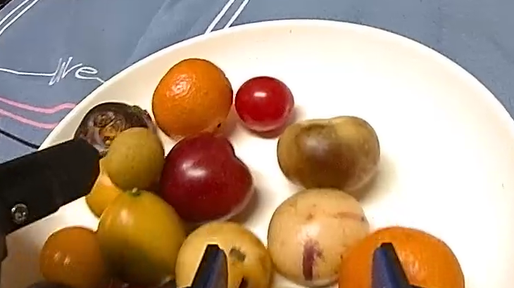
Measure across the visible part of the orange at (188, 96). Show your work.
Actual span ≈ 4.3 cm
Edges: (151, 104), (231, 89)
Span in pixels = √((231 − 151)² + (104 − 89)²) = 81 px
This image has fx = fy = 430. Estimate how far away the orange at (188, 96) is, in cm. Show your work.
Distance from the camera = focal length × actual span ÷ span in pixels = 430 × 4.3 ÷ 81 = 22.8 cm
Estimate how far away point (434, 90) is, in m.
0.218
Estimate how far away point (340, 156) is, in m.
0.177
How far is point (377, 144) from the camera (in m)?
0.187
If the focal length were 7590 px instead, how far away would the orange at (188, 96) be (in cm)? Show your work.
Distance from the camera = focal length × actual span ÷ span in pixels = 7590 × 4.3 ÷ 81 = 402.9 cm
